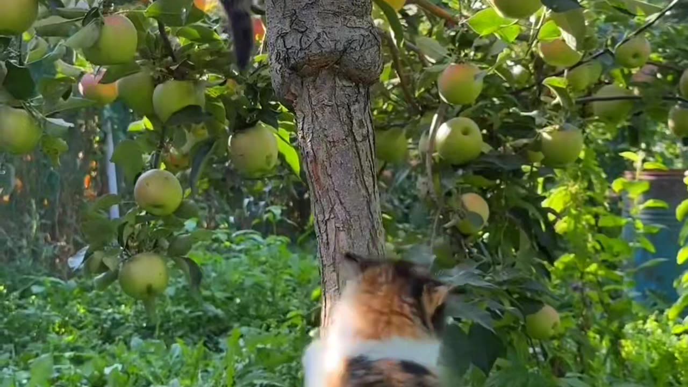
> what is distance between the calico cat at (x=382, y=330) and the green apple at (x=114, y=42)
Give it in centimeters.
81.7 cm
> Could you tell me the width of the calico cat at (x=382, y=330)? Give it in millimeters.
135 mm
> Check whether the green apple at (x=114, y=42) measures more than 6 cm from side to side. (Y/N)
Y
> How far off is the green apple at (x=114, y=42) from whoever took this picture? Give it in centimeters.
185.7 cm
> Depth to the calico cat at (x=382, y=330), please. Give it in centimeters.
119.5 cm
